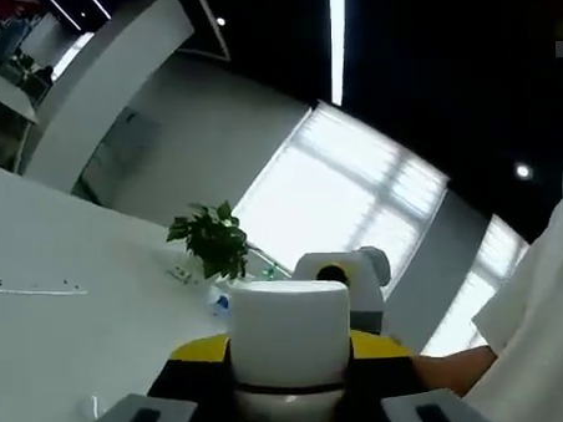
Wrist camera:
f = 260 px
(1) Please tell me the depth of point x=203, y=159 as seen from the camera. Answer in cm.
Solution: Approximately 275.5 centimetres
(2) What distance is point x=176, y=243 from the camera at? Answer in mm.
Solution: Approximately 1500 millimetres
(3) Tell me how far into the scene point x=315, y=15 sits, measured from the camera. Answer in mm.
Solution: Approximately 1877 millimetres
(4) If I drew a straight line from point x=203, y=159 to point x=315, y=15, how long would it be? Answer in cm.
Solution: Approximately 188.4 centimetres
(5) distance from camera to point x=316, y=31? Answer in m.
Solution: Approximately 2.060 metres
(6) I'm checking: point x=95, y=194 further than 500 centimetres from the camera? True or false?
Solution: False
